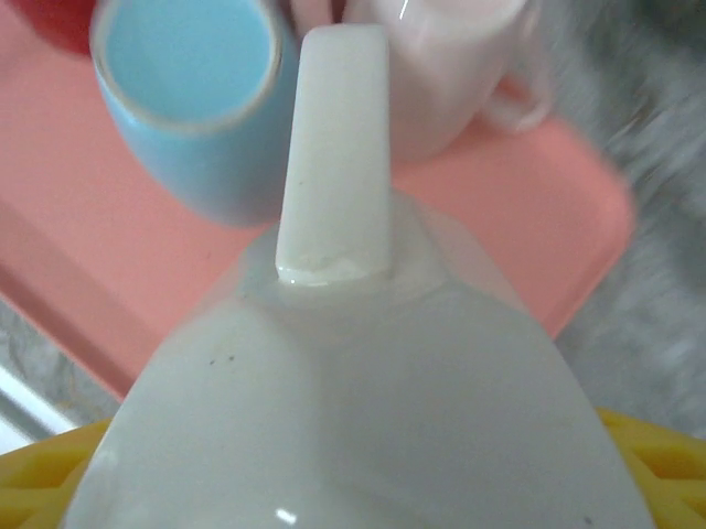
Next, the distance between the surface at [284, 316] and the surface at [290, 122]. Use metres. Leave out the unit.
0.104
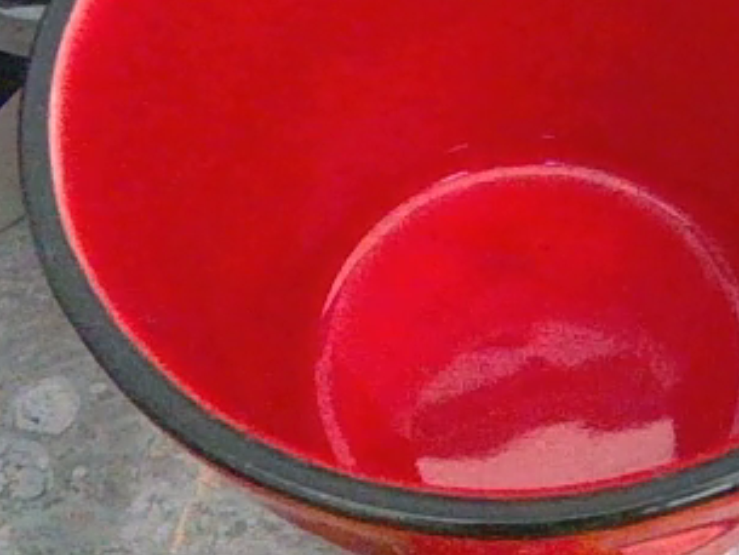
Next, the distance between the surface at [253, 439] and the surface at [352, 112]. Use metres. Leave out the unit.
0.074
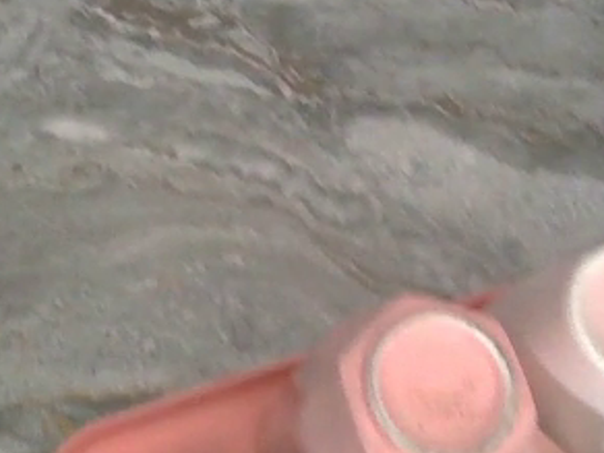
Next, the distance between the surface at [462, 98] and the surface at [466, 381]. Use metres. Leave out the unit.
0.233
